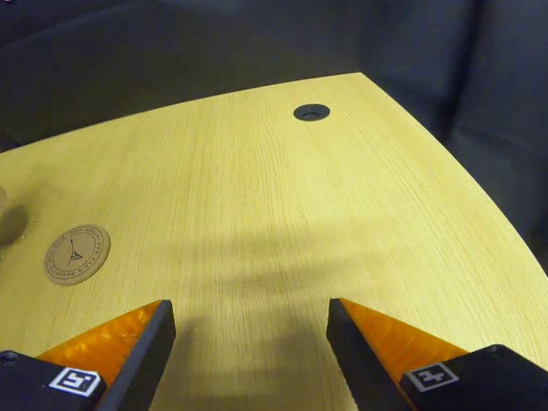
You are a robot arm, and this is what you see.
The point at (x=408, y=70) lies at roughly 0.471 m from the camera.
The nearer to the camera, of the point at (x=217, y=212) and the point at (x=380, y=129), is the point at (x=217, y=212).
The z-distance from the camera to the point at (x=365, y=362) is 0.097 m.
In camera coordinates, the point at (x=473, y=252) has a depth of 0.224 m.
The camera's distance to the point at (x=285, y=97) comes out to 0.456 m.
